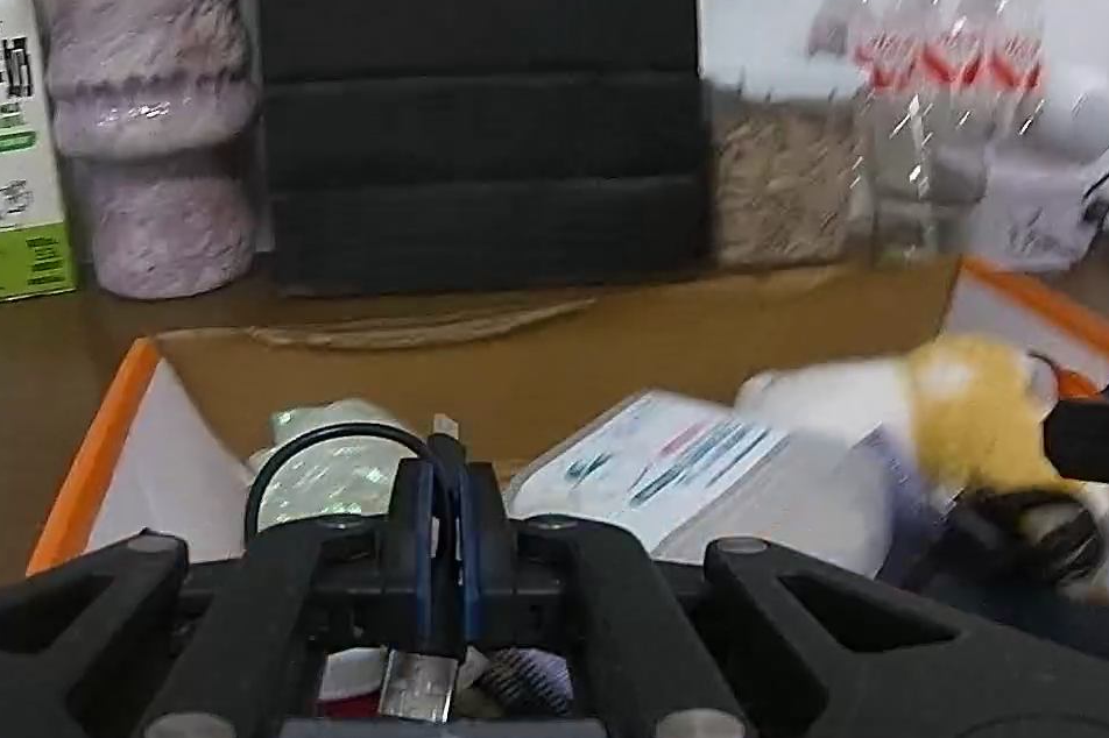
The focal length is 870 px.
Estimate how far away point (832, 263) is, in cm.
53.8
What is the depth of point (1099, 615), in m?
0.17
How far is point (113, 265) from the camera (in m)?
0.54
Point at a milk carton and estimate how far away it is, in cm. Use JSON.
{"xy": [1, 129], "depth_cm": 51.4}
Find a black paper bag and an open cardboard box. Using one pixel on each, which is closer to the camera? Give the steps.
Black paper bag: at (473, 13), depth ≈ 48.3 cm
Open cardboard box: at (572, 327), depth ≈ 31.2 cm
Compare the depths: 31.2 < 48.3
Closer: open cardboard box
